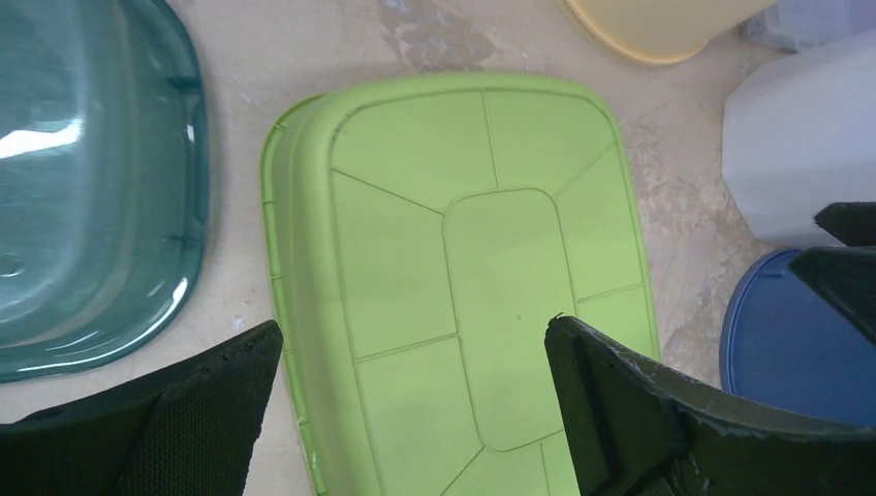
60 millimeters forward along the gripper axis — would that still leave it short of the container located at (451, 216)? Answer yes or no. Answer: Yes.
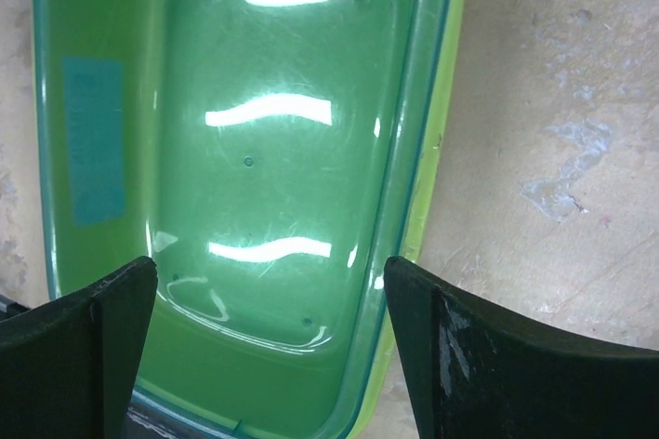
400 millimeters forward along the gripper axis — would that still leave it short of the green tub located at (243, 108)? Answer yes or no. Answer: No.
